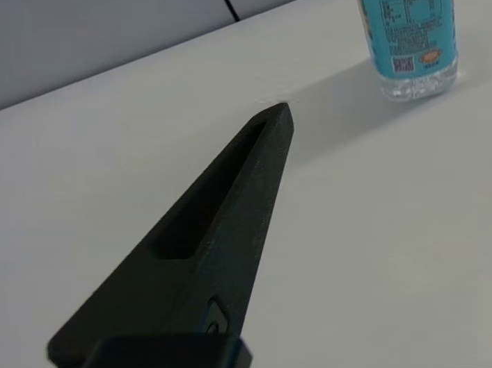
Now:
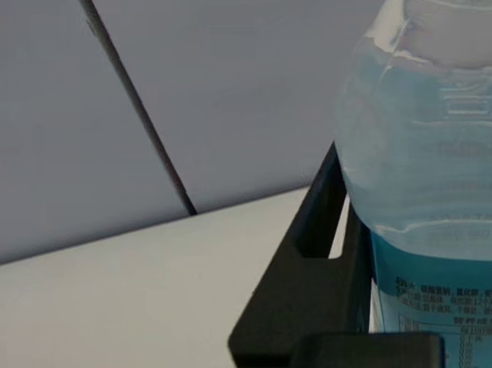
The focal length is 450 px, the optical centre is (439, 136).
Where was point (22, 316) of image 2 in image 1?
[163, 77]
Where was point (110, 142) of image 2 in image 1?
out of view
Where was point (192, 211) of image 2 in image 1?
[236, 18]
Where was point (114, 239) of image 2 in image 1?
[194, 38]
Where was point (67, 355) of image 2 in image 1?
[197, 88]
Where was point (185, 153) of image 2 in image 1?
out of view
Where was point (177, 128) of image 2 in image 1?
out of view
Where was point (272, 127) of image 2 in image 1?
out of view
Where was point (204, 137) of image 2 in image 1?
out of view
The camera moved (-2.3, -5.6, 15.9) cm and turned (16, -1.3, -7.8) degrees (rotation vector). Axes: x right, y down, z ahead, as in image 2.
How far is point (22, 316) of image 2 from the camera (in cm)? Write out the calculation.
Same point in image 1: (163, 77)
Lens distortion: small
With the camera's turn undone = (163, 77) rotated by (-16, 1.3, 7.8) degrees = (181, 167)
Disparity in x = 181 - 22 = 159 px
Pixels from centre = 181 - 439 = -258 px
Depth = (focal length · move right - pixels from centre · move ahead) / disparity = (450 · (-2.3) - (-258) · 15.9) / 159 = (-1035 - (-4102.2)) / 159 = 3067.2 / 159 = 19.3 cm
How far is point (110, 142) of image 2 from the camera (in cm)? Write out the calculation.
Same point in image 1: out of view, so can't triangulate
Estimated depth ≈ 20.3 cm
